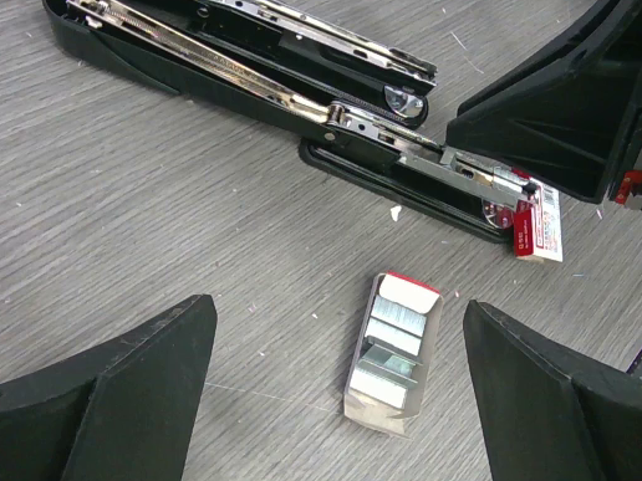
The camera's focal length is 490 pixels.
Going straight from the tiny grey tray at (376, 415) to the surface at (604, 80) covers 7in.
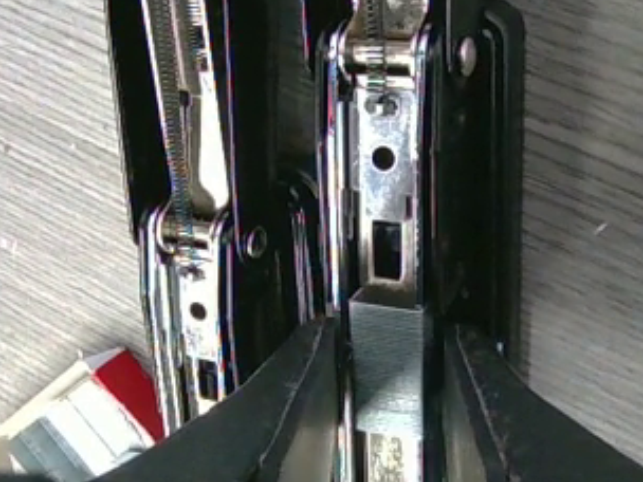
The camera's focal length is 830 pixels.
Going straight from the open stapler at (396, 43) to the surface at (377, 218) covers 1in.
